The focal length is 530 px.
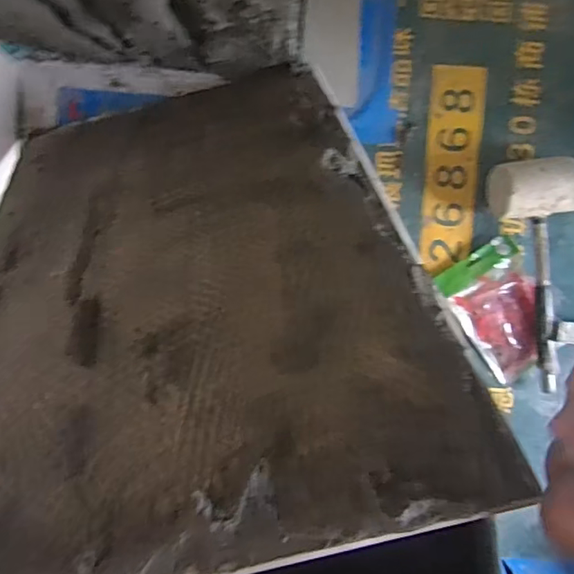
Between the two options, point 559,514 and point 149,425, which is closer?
point 149,425

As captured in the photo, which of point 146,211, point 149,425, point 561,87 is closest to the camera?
point 149,425

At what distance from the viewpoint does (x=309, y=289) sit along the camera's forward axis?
15.30 inches

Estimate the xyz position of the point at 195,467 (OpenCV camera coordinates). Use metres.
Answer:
(-0.052, 0.102, 0.301)

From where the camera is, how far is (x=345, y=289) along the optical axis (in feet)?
1.252

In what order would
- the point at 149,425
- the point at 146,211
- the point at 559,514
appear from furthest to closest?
the point at 146,211
the point at 559,514
the point at 149,425

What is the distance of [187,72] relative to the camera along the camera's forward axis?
0.668m

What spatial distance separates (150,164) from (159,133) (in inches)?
2.73

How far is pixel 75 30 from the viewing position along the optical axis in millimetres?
572

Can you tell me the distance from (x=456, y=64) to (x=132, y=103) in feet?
1.382

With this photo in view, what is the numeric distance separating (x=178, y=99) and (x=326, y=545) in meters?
0.579

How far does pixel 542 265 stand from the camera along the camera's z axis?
0.665 metres

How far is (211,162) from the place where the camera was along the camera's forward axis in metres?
0.543

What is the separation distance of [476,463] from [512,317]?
0.459 meters

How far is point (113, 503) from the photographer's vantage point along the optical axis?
293mm

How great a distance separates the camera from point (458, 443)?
0.279 metres

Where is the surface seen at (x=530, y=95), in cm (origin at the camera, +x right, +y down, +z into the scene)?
(31.6, -24.8, 69.0)

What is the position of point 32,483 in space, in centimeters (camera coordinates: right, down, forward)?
(-15.0, 11.6, 31.3)

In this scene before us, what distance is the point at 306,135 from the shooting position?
0.533 m

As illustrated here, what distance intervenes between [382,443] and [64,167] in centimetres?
47.5

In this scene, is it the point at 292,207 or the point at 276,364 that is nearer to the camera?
the point at 276,364

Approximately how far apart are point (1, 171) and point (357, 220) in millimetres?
427
